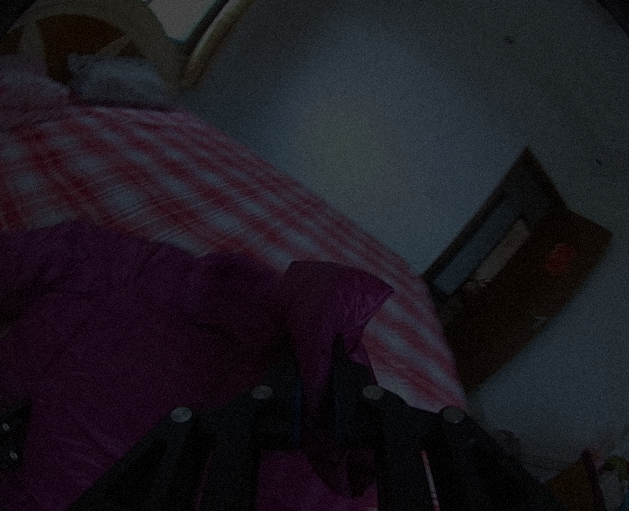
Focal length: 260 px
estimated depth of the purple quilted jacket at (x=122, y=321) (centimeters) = 20
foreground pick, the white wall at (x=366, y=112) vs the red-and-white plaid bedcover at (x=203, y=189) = red-and-white plaid bedcover
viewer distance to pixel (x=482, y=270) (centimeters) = 362
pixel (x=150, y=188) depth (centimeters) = 44
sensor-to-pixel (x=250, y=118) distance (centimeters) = 196
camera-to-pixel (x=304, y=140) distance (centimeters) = 198
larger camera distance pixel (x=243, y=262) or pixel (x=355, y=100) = pixel (x=355, y=100)
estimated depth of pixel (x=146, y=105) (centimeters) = 86
